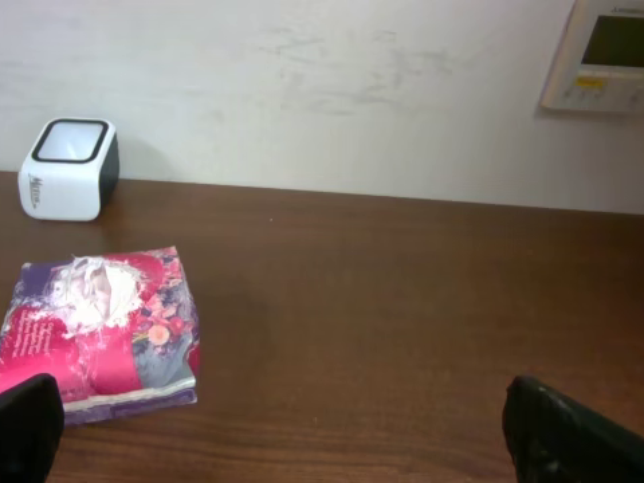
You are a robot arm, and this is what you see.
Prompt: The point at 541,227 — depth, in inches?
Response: 24.4 in

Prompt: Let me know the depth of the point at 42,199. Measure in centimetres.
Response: 46.3 cm

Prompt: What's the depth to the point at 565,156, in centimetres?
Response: 62.8 cm

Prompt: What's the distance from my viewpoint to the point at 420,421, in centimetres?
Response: 30.6 cm

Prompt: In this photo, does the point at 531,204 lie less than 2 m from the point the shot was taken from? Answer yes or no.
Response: yes

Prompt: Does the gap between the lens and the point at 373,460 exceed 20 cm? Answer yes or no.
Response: yes

